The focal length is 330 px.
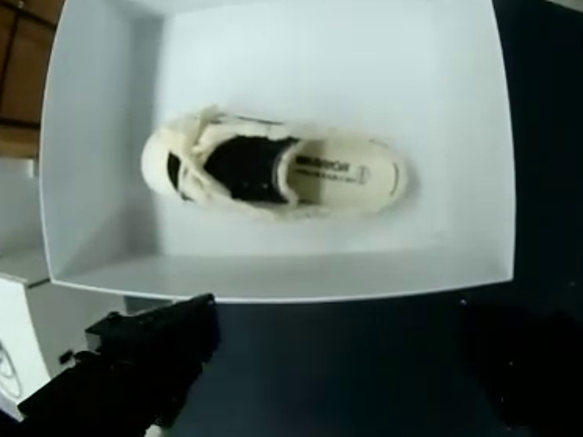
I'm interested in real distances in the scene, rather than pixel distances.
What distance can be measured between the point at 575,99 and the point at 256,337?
1.655ft

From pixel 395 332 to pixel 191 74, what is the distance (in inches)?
14.70

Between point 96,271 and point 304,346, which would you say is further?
point 304,346

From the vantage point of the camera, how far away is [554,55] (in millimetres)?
288

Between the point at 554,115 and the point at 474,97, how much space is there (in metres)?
0.184

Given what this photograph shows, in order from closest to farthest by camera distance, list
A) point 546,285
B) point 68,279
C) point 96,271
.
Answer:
point 68,279, point 96,271, point 546,285

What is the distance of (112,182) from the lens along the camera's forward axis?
1.100 feet

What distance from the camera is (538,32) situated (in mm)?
287

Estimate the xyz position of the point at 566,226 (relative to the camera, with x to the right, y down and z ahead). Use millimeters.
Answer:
(340, 20, 311)

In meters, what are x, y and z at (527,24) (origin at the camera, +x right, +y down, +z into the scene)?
(0.295, -0.245, 0.288)

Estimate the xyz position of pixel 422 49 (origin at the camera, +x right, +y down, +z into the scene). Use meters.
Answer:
(0.141, -0.185, 0.309)

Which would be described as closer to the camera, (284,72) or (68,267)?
(68,267)

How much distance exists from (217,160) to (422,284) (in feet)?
0.652

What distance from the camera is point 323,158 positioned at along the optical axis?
1.028 ft

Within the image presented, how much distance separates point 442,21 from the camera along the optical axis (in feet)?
0.894

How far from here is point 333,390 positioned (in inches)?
14.40

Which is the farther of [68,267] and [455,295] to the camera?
[455,295]

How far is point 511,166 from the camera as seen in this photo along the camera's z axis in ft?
0.612

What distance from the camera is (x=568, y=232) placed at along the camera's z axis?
31.1 cm

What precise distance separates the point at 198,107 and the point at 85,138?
0.131 m

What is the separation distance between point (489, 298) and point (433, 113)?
22.6cm

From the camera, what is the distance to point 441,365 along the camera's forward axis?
347mm

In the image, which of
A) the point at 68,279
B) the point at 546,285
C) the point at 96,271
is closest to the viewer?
the point at 68,279
